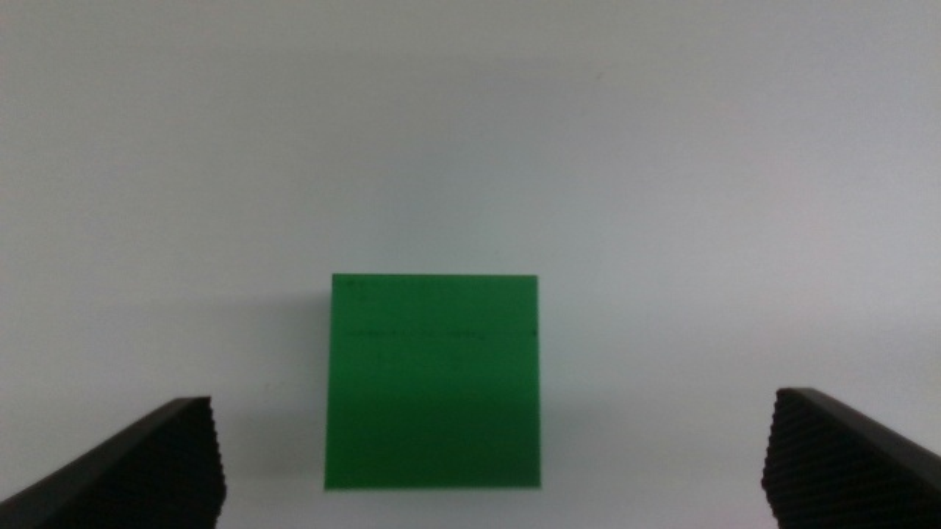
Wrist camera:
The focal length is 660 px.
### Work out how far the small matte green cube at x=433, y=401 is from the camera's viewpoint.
around 14.3cm

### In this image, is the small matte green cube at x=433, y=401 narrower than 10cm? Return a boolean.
true

